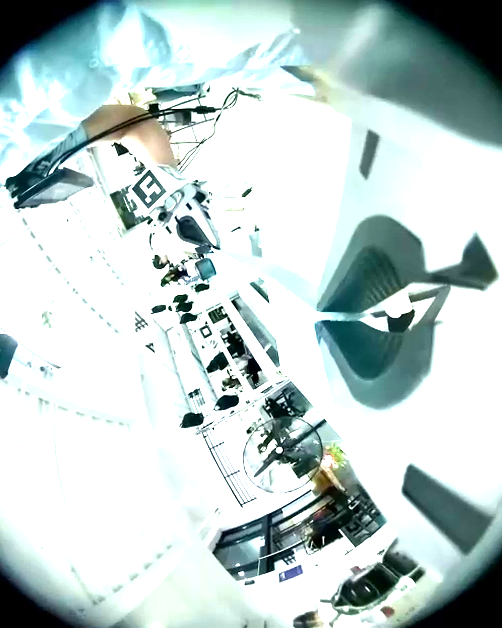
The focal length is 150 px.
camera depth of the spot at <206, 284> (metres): 2.6
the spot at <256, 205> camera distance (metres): 1.6
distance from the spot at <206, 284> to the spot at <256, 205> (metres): 1.5
